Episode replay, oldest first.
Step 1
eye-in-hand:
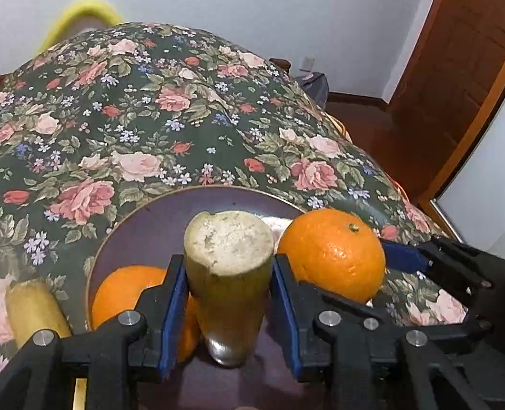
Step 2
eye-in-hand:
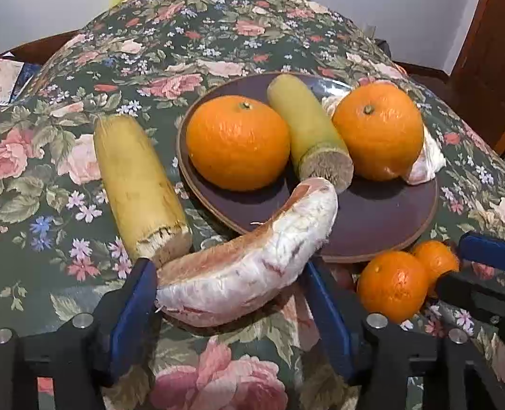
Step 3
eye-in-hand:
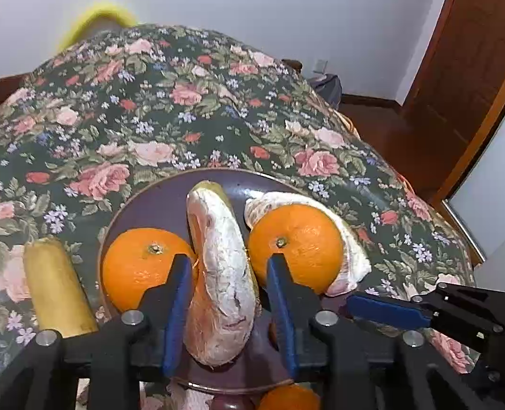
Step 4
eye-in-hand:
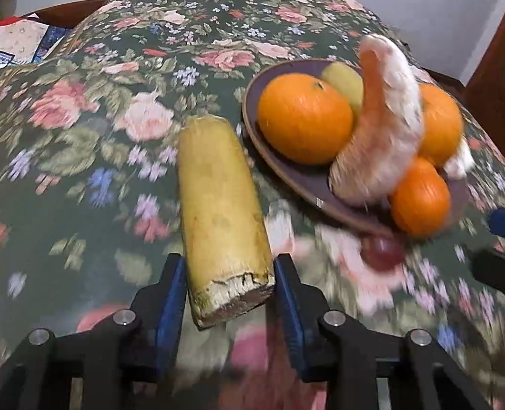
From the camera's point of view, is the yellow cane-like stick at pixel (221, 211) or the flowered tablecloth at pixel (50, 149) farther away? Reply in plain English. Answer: Of the flowered tablecloth at pixel (50, 149) and the yellow cane-like stick at pixel (221, 211), the one farther from the camera is the flowered tablecloth.
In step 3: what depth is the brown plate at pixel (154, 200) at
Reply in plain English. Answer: Measured from the camera, the brown plate at pixel (154, 200) is 23.6 centimeters away.
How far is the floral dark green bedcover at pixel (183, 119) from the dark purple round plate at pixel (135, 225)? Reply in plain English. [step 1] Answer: The 3D distance between the floral dark green bedcover at pixel (183, 119) and the dark purple round plate at pixel (135, 225) comes to 18.9 centimeters.
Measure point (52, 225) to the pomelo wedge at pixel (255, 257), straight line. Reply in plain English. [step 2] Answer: Point (52, 225) and the pomelo wedge at pixel (255, 257) are 12.2 centimeters apart.
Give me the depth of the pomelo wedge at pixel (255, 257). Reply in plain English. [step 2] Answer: The distance between the camera and the pomelo wedge at pixel (255, 257) comes out to 10.7 centimeters.
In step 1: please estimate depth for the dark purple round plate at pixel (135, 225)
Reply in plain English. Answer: From the lens, the dark purple round plate at pixel (135, 225) is about 20.8 centimeters away.
